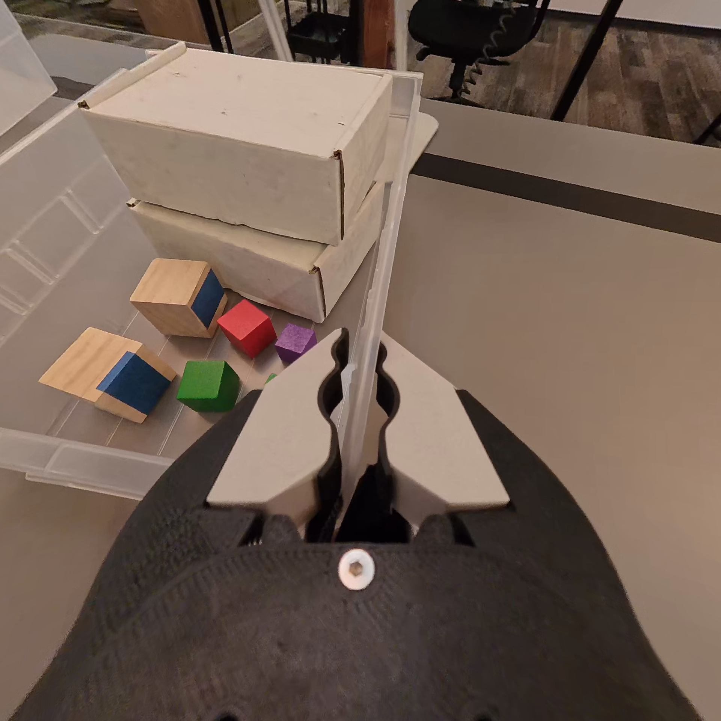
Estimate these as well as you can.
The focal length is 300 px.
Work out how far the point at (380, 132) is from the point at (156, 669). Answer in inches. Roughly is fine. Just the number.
9

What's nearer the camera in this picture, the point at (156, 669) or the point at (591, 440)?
point at (156, 669)

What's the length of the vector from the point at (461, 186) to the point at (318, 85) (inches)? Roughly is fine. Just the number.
8

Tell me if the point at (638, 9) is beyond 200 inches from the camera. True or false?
false

